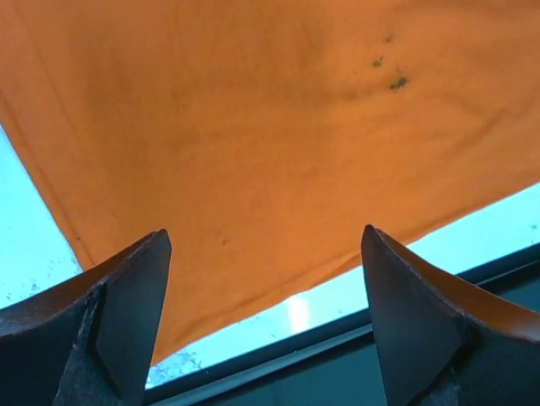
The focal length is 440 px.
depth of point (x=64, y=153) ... 22.1 cm.
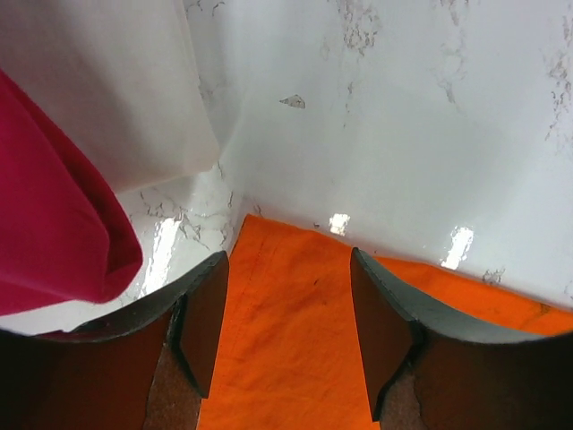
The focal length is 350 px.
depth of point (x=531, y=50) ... 16.6 cm.
